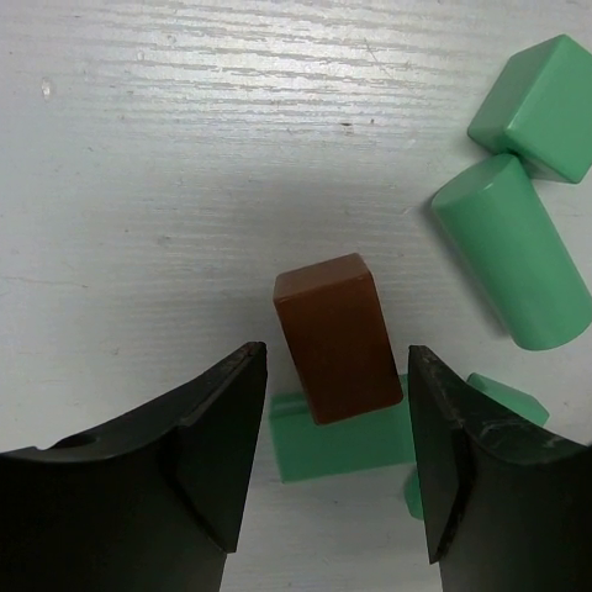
If the green cube at (x=553, y=107) rolls and bumps the reddish-brown block at (x=338, y=339), does the reddish-brown block at (x=338, y=339) get pushed left or right as the camera sees it?
Answer:
left
Which way, left or right in the camera's view, would the green cylinder at (x=512, y=250) move if kicked on the side turned away from the reddish-brown block at (x=338, y=339)?
Answer:
left
In a NumPy image array indexed as img[row, col] with row 0 at the top, is the row index of the green cube at (x=553, y=107) smaller than that of the flat green block at (x=338, y=450)?
Answer:
yes
If the photo were rotated 180 degrees, which side of the flat green block at (x=338, y=450) would the green cube at (x=553, y=107) be on, right or left?
Answer:
left
